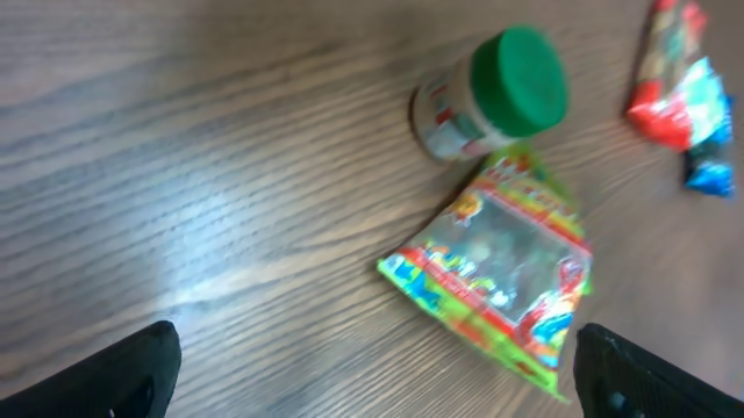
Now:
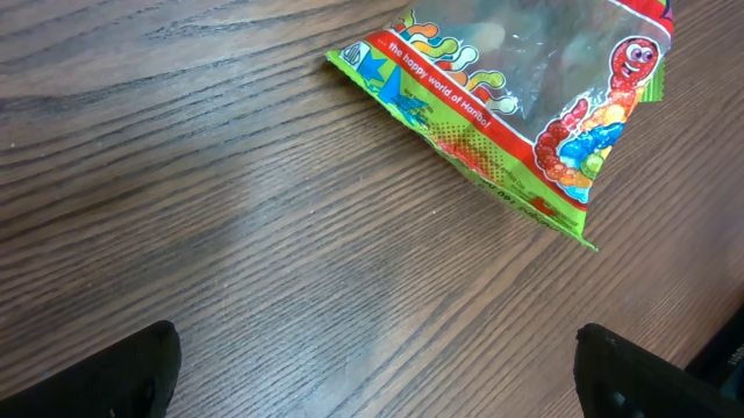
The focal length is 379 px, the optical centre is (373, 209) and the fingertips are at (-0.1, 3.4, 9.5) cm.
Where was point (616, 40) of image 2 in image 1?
[559, 258]
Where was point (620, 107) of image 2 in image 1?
[569, 302]
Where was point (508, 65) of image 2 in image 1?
[495, 273]
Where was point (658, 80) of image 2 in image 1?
[589, 283]
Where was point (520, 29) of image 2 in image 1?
[499, 250]
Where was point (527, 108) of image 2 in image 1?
[510, 302]
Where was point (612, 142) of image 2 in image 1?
[567, 325]
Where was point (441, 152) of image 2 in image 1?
[453, 330]
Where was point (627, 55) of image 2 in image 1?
[567, 269]
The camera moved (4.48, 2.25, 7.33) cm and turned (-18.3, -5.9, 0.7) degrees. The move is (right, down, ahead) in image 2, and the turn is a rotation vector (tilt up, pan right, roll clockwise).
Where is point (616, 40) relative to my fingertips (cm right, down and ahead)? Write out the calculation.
Same point in image 1: (559, 258)
Lens distortion: small
With the camera's turn undone = (559, 258) rotated by (18.3, 5.9, -0.7) degrees = (613, 132)
Shift in y = 132 - 40 = 92 px
Pixels from centre = 132 - 209 = -77 px
Depth = (focal length · move down - pixels from centre · move ahead) / shift = (379 · 2.25 - (-77) · 7.33) / 92 = (852.75 - (-564.41)) / 92 = 1417.16 / 92 = 15.4 cm
Right of the camera ≈ 10.0 cm
Down from the camera ≈ -7.0 cm
Offset = (right, down, depth) - fingertips = (10.0, -7.0, 15.4) - (-0.1, 3.4, 9.5) = (10.1, -10.4, 5.9) cm
Would closing now pinch that exact spot? no
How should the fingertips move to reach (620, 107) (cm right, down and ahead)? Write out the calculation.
Same point in image 1: (569, 302)
Lens distortion: small
With the camera's turn undone = (569, 302) rotated by (18.3, 5.9, -0.7) degrees = (616, 178)
Shift in y = 178 - 107 = 71 px
Pixels from centre = 178 - 209 = -31 px
Depth = (focal length · move down - pixels from centre · move ahead) / shift = (379 · 2.25 - (-31) · 7.33) / 71 = (852.75 - (-227.23)) / 71 = 1079.98 / 71 = 15.2 cm
Right of the camera = (x - centre x) · depth / focal length = (620 - 373) · 15.2 / 379 = 9.9 cm
Down from the camera = (y - centre y) · depth / focal length = (107 - 209) · 15.2 / 379 = -4.1 cm
Offset = (right, down, depth) - fingertips = (9.9, -4.1, 15.2) - (-0.1, 3.4, 9.5) = (10.0, -7.5, 5.7) cm
Would closing now pinch that exact spot? no
